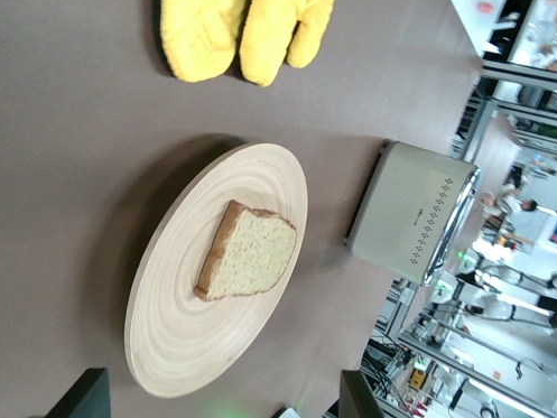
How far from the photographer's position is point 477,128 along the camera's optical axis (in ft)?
6.362

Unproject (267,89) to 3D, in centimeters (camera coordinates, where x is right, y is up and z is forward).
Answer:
(-1.3, 13.1, 48.5)

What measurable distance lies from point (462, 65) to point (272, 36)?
0.947m

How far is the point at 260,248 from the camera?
52.1 cm

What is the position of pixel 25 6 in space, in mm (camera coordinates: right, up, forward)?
(-147, 118, 249)

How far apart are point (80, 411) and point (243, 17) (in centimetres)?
35.0

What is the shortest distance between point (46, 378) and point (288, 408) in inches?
31.09

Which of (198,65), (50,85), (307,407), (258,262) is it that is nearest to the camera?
(50,85)

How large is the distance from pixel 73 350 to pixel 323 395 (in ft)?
3.549

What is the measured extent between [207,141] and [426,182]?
51.8 cm

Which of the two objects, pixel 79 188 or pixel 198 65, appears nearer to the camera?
pixel 79 188

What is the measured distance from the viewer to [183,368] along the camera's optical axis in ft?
1.575

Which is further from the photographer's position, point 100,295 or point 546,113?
point 546,113

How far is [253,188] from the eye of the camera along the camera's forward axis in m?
0.487

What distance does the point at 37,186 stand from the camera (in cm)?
29.3

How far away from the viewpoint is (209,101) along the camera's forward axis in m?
0.411

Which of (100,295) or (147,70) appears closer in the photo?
(147,70)

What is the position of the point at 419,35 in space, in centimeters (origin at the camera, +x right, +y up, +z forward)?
(25.6, 31.6, 82.8)

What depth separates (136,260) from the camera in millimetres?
403

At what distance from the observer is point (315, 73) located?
560 mm

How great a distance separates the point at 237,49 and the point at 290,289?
1.513 feet

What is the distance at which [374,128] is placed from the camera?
815mm

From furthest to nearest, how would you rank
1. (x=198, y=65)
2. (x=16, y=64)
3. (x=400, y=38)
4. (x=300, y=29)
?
(x=400, y=38) → (x=300, y=29) → (x=198, y=65) → (x=16, y=64)
